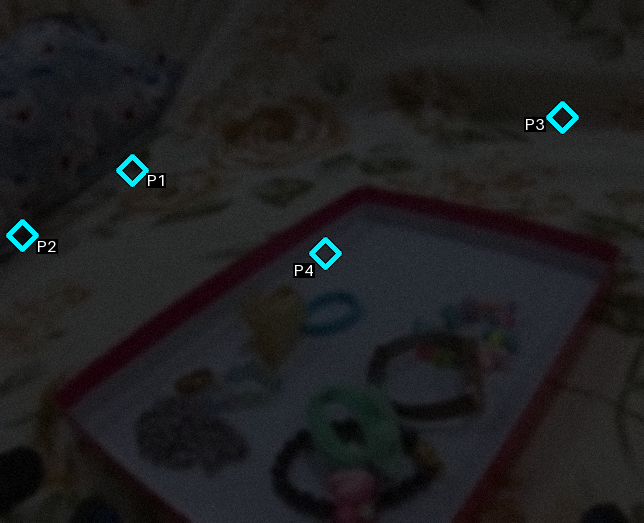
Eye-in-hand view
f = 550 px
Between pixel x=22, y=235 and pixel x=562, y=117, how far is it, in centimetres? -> 68.0
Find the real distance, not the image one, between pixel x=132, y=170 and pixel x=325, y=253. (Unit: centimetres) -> 45.4
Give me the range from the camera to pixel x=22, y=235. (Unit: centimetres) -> 65.0
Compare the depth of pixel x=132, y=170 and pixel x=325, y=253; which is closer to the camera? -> pixel x=325, y=253
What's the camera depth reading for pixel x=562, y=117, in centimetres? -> 55.4
